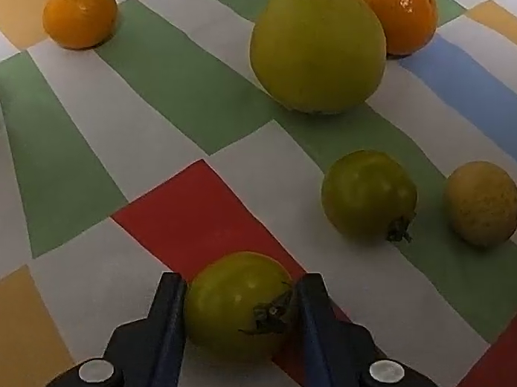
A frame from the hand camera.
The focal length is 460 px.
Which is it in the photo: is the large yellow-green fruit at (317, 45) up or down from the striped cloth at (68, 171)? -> up
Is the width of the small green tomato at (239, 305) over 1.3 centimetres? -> yep
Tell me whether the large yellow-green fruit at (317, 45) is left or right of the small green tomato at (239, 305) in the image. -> right
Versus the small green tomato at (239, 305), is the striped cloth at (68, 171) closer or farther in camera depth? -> farther
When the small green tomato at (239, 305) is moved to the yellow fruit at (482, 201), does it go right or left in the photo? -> right
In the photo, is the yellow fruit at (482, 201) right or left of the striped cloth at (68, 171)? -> right
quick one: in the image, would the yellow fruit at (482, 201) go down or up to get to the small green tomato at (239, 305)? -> down
